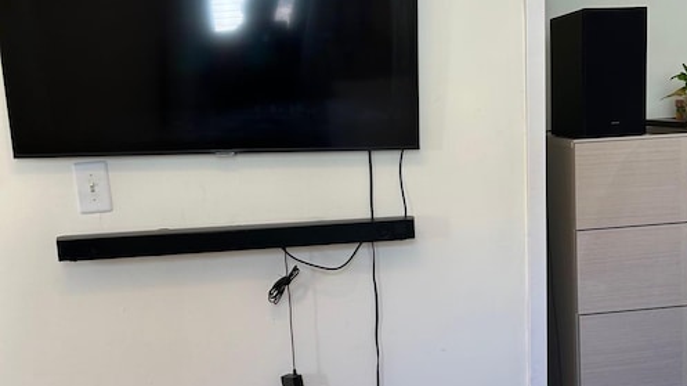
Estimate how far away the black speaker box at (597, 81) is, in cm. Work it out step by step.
Endpoints: (597, 8), (597, 138)
True span ≈ 33.2 cm
Span in pixels = 138 - 8 = 130 px
Focal length ≈ 830 px
Depth = focal length * true span / span in pixels = 830 * 33.2 / 130 = 212.0 cm
